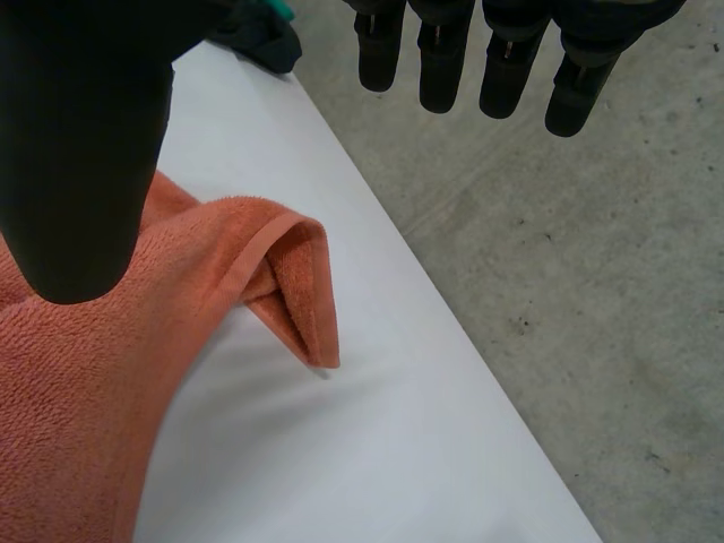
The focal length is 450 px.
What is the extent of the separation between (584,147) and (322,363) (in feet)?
1.46

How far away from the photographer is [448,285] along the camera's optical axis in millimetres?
655

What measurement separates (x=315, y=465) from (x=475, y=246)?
426mm

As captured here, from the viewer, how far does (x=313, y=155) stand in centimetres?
64.9

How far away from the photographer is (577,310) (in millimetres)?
554

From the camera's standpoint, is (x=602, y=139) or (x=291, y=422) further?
(x=602, y=139)

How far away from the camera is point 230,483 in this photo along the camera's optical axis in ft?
0.79

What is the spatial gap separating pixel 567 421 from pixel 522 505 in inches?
5.95

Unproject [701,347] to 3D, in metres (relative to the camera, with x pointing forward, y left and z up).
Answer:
(0.485, -0.378, -0.088)

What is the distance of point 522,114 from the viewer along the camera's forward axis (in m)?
0.60

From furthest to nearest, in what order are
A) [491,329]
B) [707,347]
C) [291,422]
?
[491,329] → [707,347] → [291,422]

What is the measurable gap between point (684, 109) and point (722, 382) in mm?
307

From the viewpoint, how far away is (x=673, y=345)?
499 millimetres

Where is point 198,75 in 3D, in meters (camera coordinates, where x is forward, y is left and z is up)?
(0.537, 0.193, 0.234)

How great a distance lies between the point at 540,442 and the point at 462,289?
22.5cm

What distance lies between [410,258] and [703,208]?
0.36m

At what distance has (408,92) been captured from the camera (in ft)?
2.31

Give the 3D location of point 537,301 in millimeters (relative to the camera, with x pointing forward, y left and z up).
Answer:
(582, -235, -44)

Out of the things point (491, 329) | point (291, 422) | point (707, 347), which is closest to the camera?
point (291, 422)

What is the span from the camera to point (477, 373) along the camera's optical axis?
576 millimetres

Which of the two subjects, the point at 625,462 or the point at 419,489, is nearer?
the point at 419,489

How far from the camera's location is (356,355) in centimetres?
40.4
